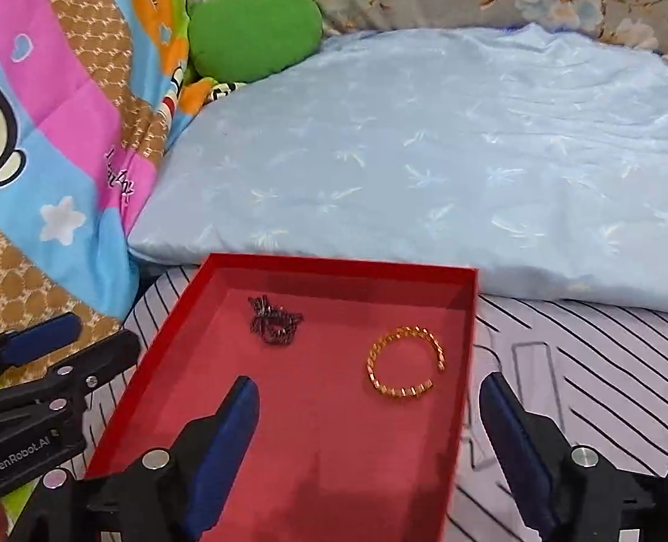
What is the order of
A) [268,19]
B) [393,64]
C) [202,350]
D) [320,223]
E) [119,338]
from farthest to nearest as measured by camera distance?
[268,19], [393,64], [320,223], [202,350], [119,338]

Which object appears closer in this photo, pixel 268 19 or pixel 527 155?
pixel 527 155

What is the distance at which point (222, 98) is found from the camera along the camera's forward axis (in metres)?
0.752

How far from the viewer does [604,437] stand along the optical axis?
191 mm

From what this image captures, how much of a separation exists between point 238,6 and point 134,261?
708mm

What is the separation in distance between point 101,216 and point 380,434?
43.6 cm

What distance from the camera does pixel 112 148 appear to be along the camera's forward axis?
18.52 inches

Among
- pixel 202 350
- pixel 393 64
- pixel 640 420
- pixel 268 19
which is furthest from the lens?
pixel 268 19

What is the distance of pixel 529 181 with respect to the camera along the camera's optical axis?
345 millimetres

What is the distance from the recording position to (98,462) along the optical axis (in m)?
0.219

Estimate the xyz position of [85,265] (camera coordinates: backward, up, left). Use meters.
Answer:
(-0.393, 0.009, 0.305)

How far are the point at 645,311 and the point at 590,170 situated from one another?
178 millimetres

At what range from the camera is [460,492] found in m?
0.200

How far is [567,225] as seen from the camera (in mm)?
293

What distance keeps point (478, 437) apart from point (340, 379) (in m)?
0.111

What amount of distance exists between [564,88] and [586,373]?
1.747 feet

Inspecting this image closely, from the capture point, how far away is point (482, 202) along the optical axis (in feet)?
1.110

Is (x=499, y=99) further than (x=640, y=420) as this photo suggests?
Yes

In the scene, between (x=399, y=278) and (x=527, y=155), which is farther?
(x=527, y=155)

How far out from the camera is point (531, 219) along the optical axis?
1.011ft

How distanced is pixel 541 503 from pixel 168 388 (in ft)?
1.007

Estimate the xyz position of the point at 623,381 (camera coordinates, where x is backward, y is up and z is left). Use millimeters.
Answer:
(-214, -81, -213)

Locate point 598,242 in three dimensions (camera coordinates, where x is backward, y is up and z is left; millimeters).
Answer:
(-271, 27, -226)
